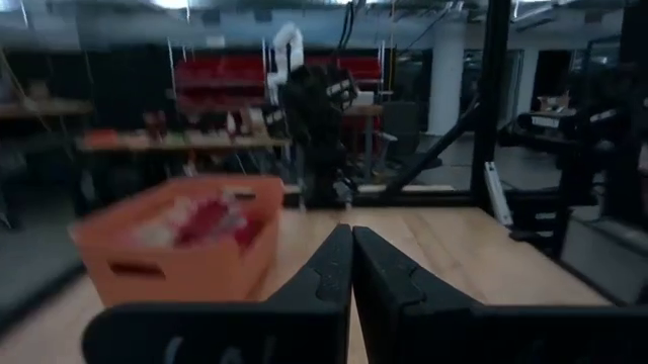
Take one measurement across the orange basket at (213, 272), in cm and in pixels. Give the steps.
Real size ≈ 25.7 cm
Opposite edges: (76, 244), (278, 235)
Size in the image = √((278 - 76)² + (244 - 235)²) = 202 px
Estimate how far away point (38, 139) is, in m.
3.332
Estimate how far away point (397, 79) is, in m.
4.499
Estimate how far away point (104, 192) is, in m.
2.865
